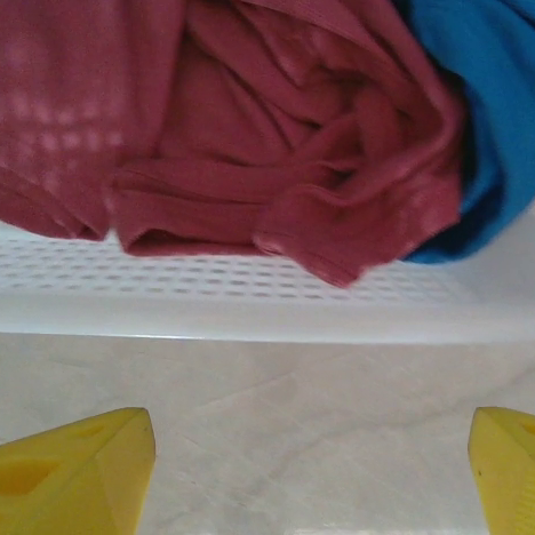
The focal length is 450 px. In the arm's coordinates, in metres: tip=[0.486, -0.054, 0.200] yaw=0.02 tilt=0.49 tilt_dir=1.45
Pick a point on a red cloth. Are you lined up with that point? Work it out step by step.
Red cloth: pixel (280, 120)
Spot straight below the gripper: (287, 331)
Error right in the picture ≈ -0.003 m
Error up in the picture ≈ 0.115 m
Picture right, in the arm's axes = (cos(yaw), sin(yaw)) = (cos(0.02), sin(0.02)) = (1.000, 0.020)
Picture up, in the arm's axes = (-sin(yaw), cos(yaw)) = (-0.020, 1.000)
Move = error right · picture right + error up · picture up = -0.003 · (1.000, 0.020) + 0.115 · (-0.020, 1.000) = (-0.005, 0.115) m
New position = tip + move = (0.486, -0.054) + (-0.005, 0.115) = (0.481, 0.061) m
Distance to move = √((-0.005)² + 0.115²) = 0.115 m
Lined up (within 0.02 m)? 0.115 ≥ 0.02, so no
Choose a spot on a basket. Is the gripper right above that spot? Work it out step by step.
Basket: pixel (534, 286)
Spot straight below the gripper: (287, 331)
Error right in the picture ≈ 0.097 m
Error up in the picture ≈ 0.028 m
Picture right, in the arm's axes = (cos(yaw), sin(yaw)) = (cos(0.02), sin(0.02)) = (1.000, 0.020)
Picture up, in the arm's axes = (-sin(yaw), cos(yaw)) = (-0.020, 1.000)
Move = error right · picture right + error up · picture up = 0.097 · (1.000, 0.020) + 0.028 · (-0.020, 1.000) = (0.096, 0.030) m
New position = tip + move = (0.486, -0.054) + (0.096, 0.030) = (0.582, -0.024) m
Distance to move = √(0.096² + 0.030²) = 0.101 m
Lined up (within 0.02 m)? 0.101 ≥ 0.02, so no
